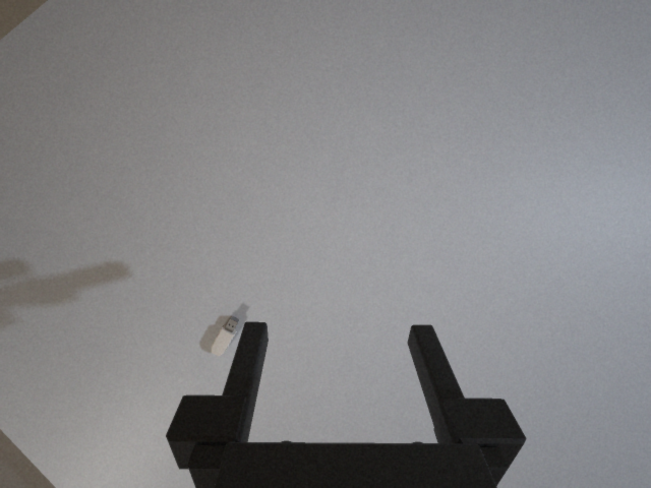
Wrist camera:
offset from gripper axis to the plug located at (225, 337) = Left 0.098 m; down 0.113 m.
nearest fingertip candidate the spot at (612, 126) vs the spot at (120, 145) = The spot at (120, 145).
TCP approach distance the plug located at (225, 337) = 0.106 m.
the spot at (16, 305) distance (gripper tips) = 0.339 m.
